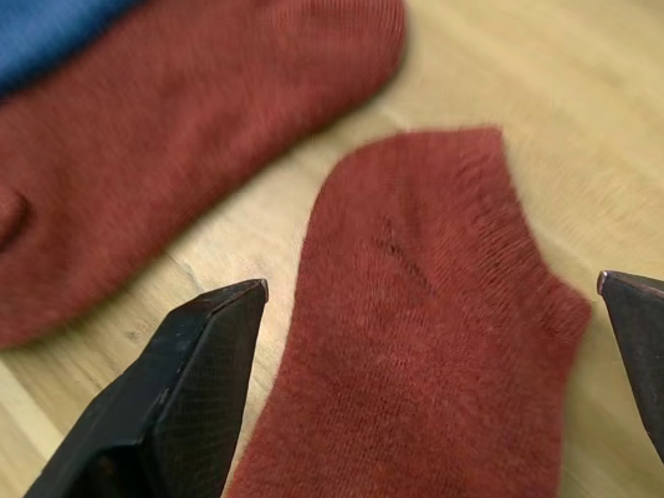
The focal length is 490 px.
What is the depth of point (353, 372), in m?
0.124
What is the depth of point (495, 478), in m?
0.112
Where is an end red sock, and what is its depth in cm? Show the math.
Location: (404, 352)
Endpoints: (291, 322), (569, 374)
Apparent span = √((569 − 291)² + (374 − 322)²) = 283 px
Real span ≈ 7.4 cm
Distance from the camera = focal length × real span ÷ apparent span = 490 × 7.4 ÷ 283 = 12.8 cm
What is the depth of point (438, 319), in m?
0.129
